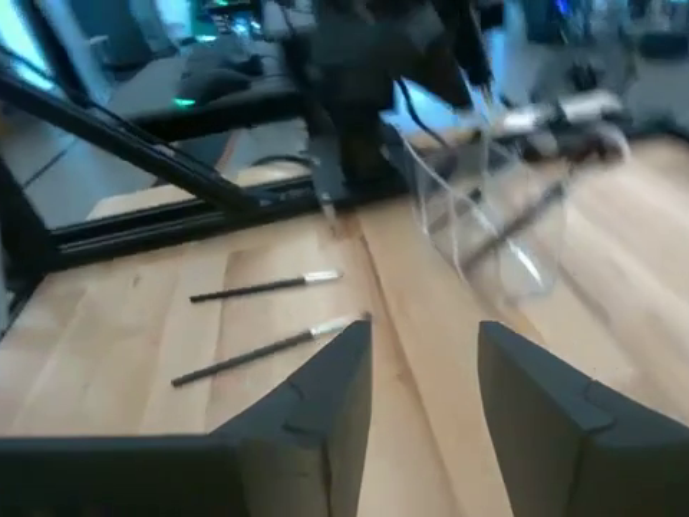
Question: Find the depth of the spot at pixel 82,62. Round it. Spell it out.
Answer: Three hundred eighty-four centimetres.

Question: I need to know which is nearer the camera, the spot at pixel 365,272 or the spot at pixel 96,421.
Answer: The spot at pixel 96,421.

Question: Let me know the depth of the spot at pixel 319,55. Round it. Spell it out.
Answer: Forty-three centimetres.

Question: distance camera the spot at pixel 226,106
Round it. Spell it out.
Answer: Seventy-seven centimetres.

Question: Roughly how much farther back than the spot at pixel 629,184 is the spot at pixel 101,33? Round it. Spell it out.
Answer: Three hundred forty-three centimetres.

